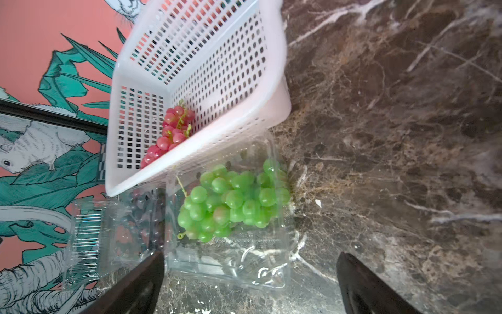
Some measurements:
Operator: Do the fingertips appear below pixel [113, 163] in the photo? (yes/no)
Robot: Yes.
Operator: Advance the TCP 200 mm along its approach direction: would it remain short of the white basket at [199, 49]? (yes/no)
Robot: Yes.
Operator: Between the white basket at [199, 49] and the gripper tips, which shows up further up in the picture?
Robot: The white basket at [199, 49].
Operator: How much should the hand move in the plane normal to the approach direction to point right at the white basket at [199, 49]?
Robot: Left: 3.6 in; up: 4.5 in.
